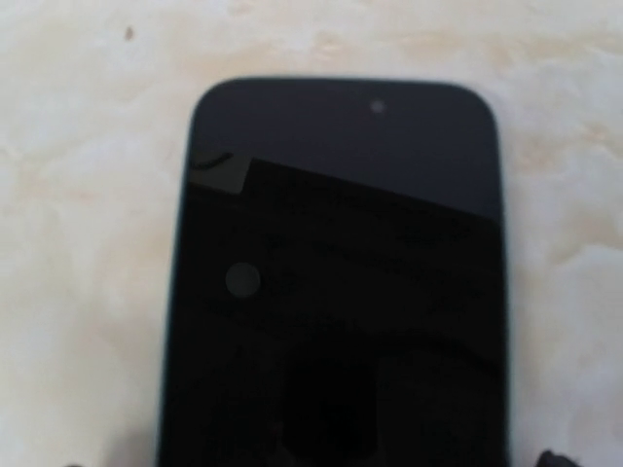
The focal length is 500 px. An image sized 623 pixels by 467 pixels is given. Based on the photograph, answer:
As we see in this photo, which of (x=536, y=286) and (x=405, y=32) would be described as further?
(x=405, y=32)

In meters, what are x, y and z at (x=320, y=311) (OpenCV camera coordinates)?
(0.003, 0.016, 0.104)

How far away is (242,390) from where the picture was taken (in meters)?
0.100

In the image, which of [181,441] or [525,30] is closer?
[181,441]

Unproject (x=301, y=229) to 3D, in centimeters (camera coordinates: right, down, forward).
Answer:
(-0.1, -0.1, 10.8)

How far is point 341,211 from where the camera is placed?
10.9 centimetres

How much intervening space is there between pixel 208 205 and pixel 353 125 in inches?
1.48

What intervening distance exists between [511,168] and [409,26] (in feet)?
0.159

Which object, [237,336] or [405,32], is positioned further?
[405,32]

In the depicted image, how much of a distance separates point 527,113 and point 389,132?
0.040 metres

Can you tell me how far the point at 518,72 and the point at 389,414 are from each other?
94 mm

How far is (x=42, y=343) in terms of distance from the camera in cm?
10.7

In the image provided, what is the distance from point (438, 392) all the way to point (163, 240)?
0.231 feet

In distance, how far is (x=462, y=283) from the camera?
0.345ft

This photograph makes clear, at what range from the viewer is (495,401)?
9.9 cm

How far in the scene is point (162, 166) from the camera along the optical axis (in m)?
0.119

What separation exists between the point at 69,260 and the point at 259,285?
0.048 metres

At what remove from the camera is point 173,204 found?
0.116m

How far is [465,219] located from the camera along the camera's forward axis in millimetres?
108

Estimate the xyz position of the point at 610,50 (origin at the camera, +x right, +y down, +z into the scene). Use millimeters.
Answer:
(89, -54, 126)

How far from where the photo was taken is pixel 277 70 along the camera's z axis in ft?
0.414
